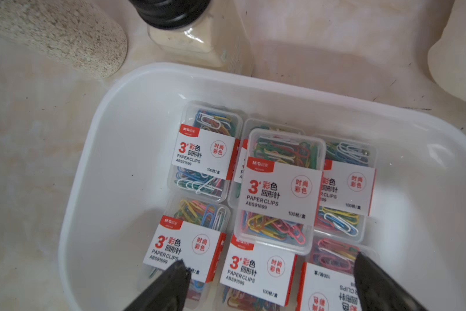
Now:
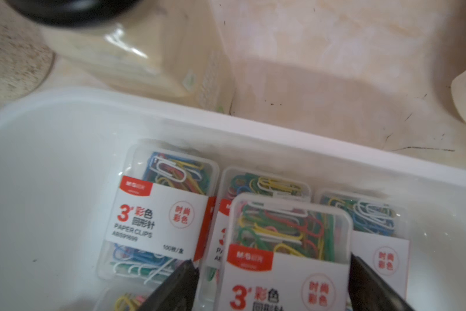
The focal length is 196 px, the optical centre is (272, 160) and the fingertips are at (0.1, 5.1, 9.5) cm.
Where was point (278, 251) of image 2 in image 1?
[277, 161]
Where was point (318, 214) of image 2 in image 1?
[307, 144]
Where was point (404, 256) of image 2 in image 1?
[370, 179]
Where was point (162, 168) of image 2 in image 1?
[205, 121]
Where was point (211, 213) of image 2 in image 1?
[237, 150]
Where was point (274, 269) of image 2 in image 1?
[274, 171]
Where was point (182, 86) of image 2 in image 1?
[220, 60]
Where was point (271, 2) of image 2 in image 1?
out of view
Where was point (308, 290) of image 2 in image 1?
[295, 184]
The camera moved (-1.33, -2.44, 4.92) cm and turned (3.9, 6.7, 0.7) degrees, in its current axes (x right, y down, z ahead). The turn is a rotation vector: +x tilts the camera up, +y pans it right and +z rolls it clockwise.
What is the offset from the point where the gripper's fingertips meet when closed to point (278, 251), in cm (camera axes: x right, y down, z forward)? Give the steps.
In image 1: (277, 161)
Lens distortion: small, but non-square pixels can throw off triangulation
Depth ≈ 8.3 cm
Right of the camera ≈ 0.3 cm
Down from the camera ≈ 3.6 cm
From the fingertips = (right, down, depth) − fingertips = (0.3, 3.6, 8.3) − (0.1, 5.1, 9.5) = (0.2, -1.5, -1.2) cm
Would the fingertips close on that exact spot? no
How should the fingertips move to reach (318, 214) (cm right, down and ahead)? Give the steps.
In image 1: (307, 144)
Lens distortion: small, but non-square pixels can throw off triangulation
Depth ≈ 8.6 cm
Right of the camera ≈ 2.0 cm
Down from the camera ≈ 2.2 cm
From the fingertips = (right, down, depth) − fingertips = (2.0, 2.2, 8.6) − (0.1, 5.1, 9.5) = (1.9, -2.9, -0.9) cm
Would the fingertips close on that exact spot? no
